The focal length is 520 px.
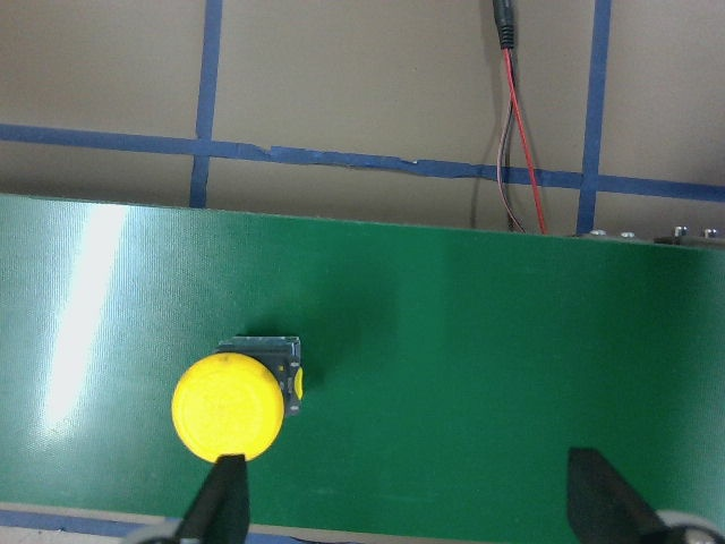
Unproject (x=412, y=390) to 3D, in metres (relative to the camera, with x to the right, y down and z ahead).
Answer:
(0.021, 0.058, 0.249)

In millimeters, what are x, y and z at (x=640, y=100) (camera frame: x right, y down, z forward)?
(163, -101, 313)

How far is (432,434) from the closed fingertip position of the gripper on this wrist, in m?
0.09

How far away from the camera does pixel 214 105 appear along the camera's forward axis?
31.5cm

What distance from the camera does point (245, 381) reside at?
18.7cm

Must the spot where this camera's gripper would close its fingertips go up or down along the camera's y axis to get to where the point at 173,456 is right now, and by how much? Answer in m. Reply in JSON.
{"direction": "down", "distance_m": 0.029}

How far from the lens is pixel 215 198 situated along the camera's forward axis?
0.32 meters

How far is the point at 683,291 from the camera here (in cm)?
24.7

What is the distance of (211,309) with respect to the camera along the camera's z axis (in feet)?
0.82

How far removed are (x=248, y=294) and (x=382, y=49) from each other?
0.558ft

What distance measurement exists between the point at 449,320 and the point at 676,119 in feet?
0.65

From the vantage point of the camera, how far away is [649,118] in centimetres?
31.4

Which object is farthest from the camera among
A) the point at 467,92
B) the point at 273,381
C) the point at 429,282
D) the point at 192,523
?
the point at 467,92

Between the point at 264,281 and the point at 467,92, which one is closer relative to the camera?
the point at 264,281

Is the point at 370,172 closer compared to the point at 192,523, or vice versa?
the point at 192,523

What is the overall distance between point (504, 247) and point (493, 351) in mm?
50

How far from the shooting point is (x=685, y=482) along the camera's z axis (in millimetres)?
249

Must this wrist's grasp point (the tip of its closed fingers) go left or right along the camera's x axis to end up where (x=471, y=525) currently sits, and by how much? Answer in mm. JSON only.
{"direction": "right", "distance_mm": 38}

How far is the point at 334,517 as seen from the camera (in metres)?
0.25

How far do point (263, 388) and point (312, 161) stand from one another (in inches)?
6.53

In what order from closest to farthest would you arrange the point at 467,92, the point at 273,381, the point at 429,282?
the point at 273,381
the point at 429,282
the point at 467,92

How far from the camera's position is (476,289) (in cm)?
24.7

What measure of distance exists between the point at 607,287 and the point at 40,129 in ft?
1.09

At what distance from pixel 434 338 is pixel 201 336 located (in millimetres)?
111

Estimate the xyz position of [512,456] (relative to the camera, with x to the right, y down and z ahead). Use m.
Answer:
(0.068, 0.089, 0.249)

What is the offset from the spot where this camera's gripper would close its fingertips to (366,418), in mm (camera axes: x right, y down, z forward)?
(-12, 11, 90)

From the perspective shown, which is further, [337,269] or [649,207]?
[649,207]
